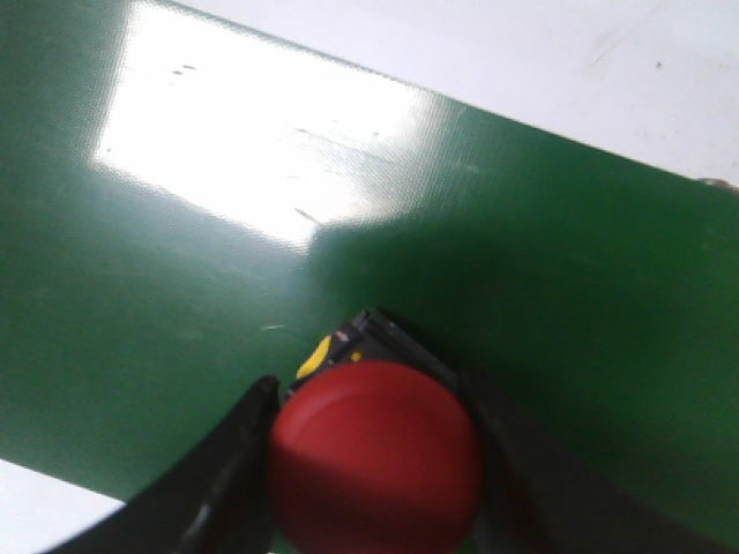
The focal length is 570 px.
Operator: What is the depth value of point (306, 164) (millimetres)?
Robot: 166 millimetres
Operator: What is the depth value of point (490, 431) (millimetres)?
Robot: 89 millimetres
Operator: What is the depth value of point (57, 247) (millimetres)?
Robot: 169 millimetres
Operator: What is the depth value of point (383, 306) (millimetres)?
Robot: 167 millimetres
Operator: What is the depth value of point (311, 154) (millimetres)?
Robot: 166 millimetres
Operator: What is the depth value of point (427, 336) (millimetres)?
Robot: 167 millimetres
